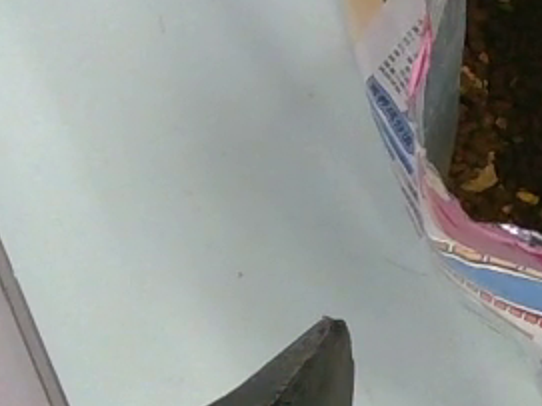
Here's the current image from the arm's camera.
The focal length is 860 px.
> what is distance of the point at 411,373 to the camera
It's 19in away.
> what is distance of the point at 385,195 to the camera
It's 20in away.
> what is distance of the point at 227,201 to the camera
It's 22in away.
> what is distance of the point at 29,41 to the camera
It's 25in away.
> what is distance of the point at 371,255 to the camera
It's 20in away.
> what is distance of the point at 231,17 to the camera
It's 22in away.
